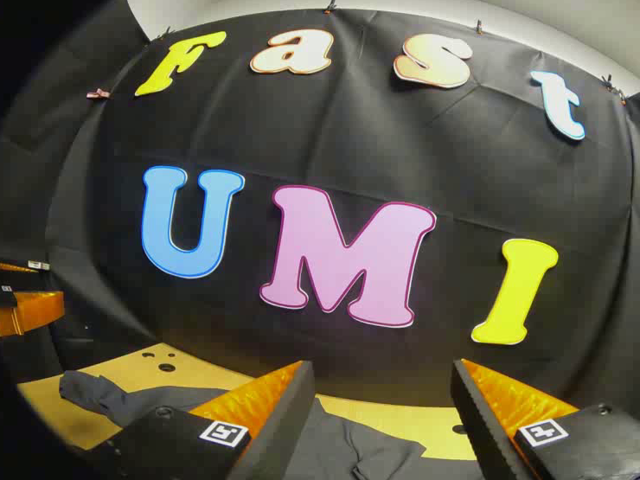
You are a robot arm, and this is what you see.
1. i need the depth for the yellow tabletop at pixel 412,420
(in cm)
54.3 centimetres
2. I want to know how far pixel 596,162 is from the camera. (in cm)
44.7 centimetres
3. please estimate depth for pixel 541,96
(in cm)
48.0 centimetres
